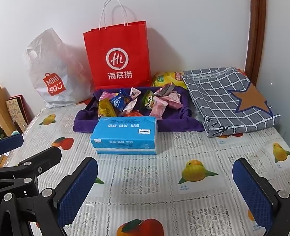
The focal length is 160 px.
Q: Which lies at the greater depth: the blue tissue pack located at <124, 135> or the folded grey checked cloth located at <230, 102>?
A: The folded grey checked cloth is further away.
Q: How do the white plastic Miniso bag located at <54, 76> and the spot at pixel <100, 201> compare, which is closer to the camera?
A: The spot at pixel <100, 201> is closer to the camera.
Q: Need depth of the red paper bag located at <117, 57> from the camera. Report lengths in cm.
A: That's 54.5 centimeters.
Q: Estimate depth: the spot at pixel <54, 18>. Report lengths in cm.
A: Estimated at 53.4 centimeters.
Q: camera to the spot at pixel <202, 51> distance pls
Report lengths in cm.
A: Close to 61.9 centimeters.
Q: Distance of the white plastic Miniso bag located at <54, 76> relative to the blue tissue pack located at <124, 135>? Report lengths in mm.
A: It's about 403 millimeters.
